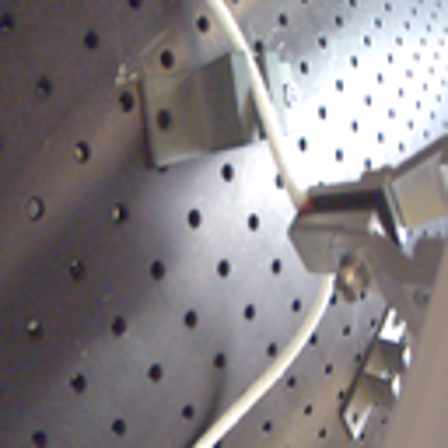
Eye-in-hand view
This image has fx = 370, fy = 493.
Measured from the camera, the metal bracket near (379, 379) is 239 mm away.
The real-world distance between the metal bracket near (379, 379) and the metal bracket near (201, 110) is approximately 188 mm.
